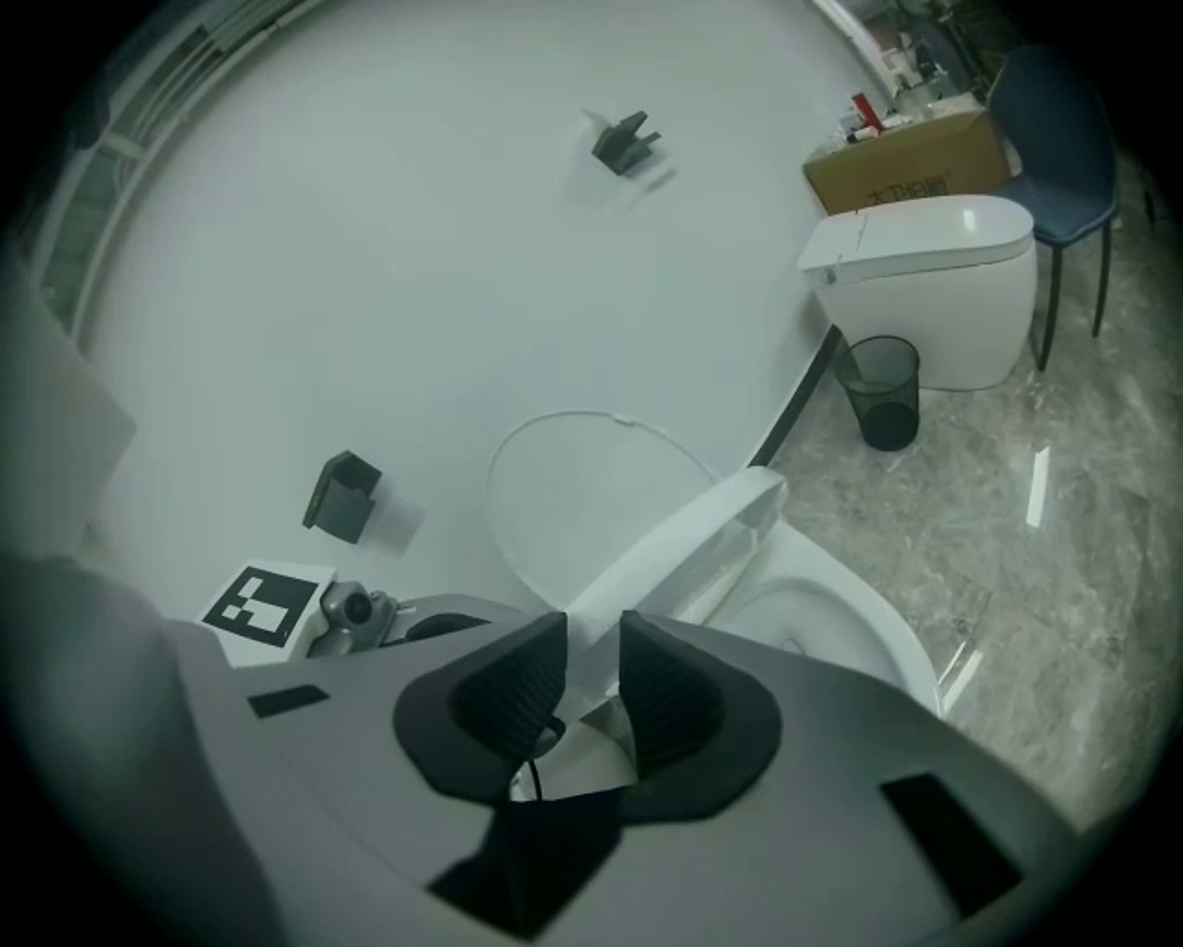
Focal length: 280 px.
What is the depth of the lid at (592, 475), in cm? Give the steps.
Actual span: about 31.2 cm
Opposite edges: (501, 552), (649, 427)
Span in pixels = sqrt((649 - 501)^2 + (552 - 427)^2) = 194 px
Depth = focal length * actual span / span in pixels = 280 * 31.2 / 194 = 45.0 cm
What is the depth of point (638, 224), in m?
0.581
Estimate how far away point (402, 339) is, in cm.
51.3
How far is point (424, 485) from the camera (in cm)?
62.0
